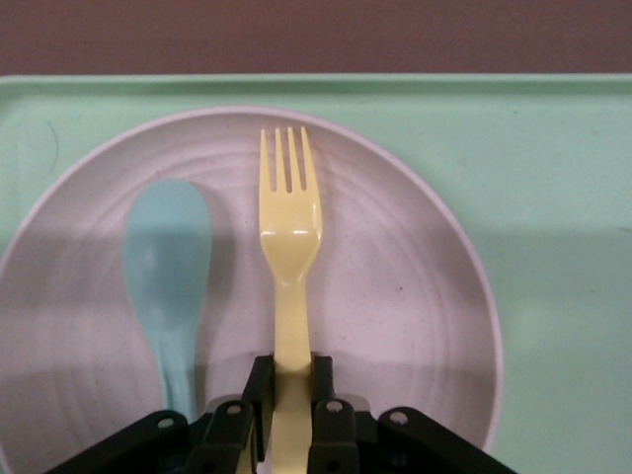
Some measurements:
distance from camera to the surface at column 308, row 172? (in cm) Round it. Around 15 centimeters.
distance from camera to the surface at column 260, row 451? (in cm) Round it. Around 13 centimeters.
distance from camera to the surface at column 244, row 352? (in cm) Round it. Around 16 centimeters.
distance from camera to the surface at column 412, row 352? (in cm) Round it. Around 16 centimeters.
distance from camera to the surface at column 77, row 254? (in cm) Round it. Around 15 centimeters.
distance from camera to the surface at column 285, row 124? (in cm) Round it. Around 14 centimeters.
